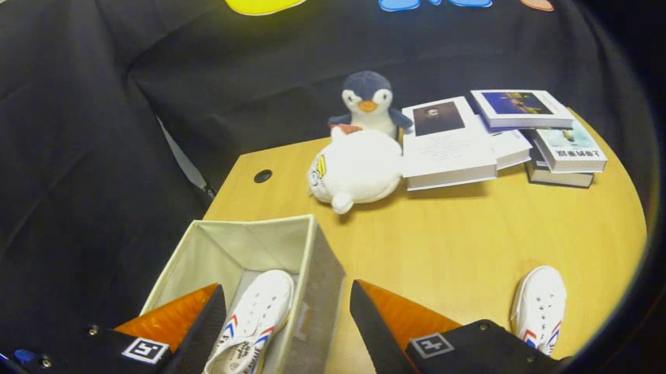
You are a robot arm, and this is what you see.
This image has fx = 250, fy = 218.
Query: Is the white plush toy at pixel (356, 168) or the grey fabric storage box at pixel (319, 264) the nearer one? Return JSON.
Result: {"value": "grey fabric storage box"}
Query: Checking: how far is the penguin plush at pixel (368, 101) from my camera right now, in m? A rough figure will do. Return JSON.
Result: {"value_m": 0.47}
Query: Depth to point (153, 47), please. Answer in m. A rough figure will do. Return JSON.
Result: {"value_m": 0.58}
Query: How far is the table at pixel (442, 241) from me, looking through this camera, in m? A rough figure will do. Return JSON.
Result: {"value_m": 0.38}
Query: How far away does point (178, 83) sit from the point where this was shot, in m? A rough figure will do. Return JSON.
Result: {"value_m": 0.70}
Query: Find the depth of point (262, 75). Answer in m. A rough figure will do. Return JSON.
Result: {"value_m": 0.68}
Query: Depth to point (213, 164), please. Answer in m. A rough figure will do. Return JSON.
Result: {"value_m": 0.97}
